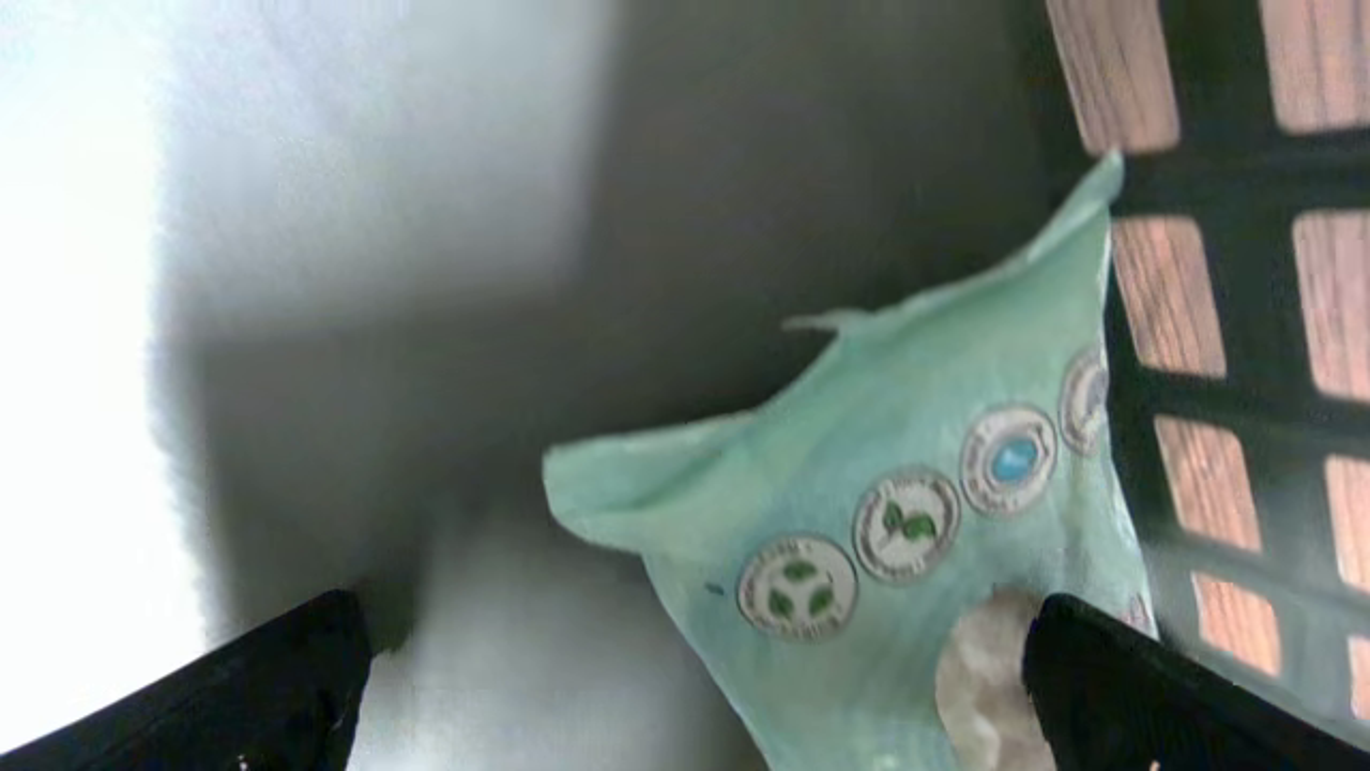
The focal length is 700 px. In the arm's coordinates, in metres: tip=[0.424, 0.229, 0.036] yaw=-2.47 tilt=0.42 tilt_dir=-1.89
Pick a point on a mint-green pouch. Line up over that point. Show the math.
Mint-green pouch: pixel (921, 515)
Where the gripper would land: (682, 632)
Offset right in the image ≈ 0.025 m
Offset up in the image ≈ 0.021 m
Image right, in the arm's axes = (cos(yaw), sin(yaw)) = (cos(-2.47), sin(-2.47)) = (-0.783, -0.622)
Image up, in the arm's axes = (-sin(yaw), cos(yaw)) = (0.622, -0.783)
Move = offset right × image right + offset up × image up = 0.025 × (-0.783, -0.622) + 0.021 × (0.622, -0.783) = (-0.007, -0.032) m
Target = tip + move = (0.424, 0.229) + (-0.007, -0.032) = (0.417, 0.197) m
Distance to move = √((-0.007)² + (-0.032)²) = 0.033 m
Lined up already (within 0.02 m)? 0.033 ≥ 0.02, so no
